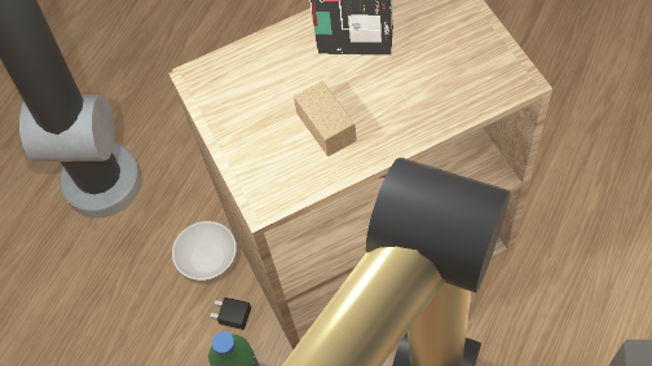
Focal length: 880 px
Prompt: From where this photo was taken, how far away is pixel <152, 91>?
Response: approx. 1.63 m

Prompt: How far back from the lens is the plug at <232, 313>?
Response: approx. 1.37 m

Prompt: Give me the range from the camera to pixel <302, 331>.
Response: approx. 1.36 m

